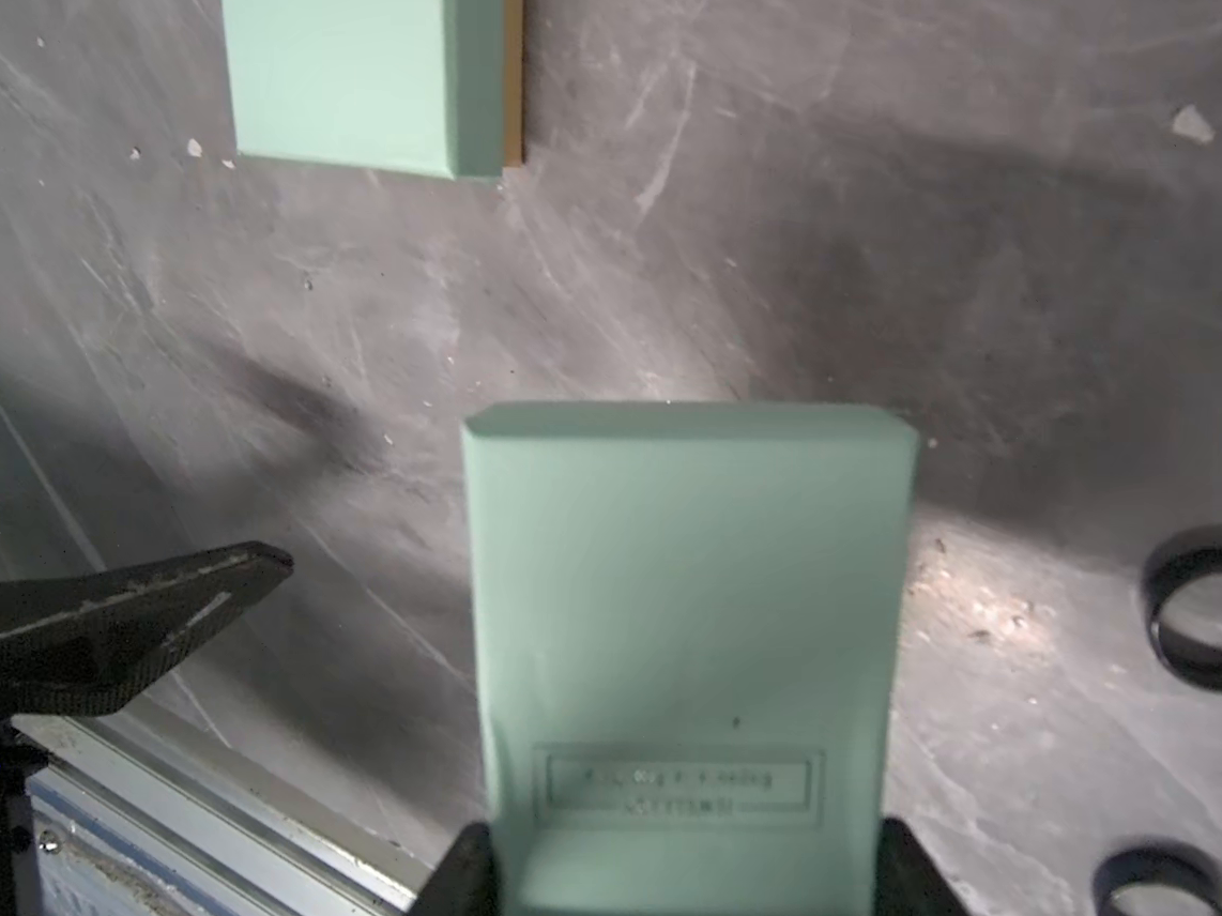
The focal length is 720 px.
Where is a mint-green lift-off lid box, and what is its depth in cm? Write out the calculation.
Position in the image: (689, 606)
Opposite edges: (481, 733), (887, 738)
Apparent span = √((887 − 481)² + (738 − 733)²) = 406 px
Physical span ≈ 5.0 cm
Distance = focal length × physical span ÷ apparent span = 720 × 5.0 ÷ 406 = 8.9 cm
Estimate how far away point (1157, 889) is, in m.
0.144
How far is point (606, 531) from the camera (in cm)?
8.5
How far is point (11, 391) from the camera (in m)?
0.236
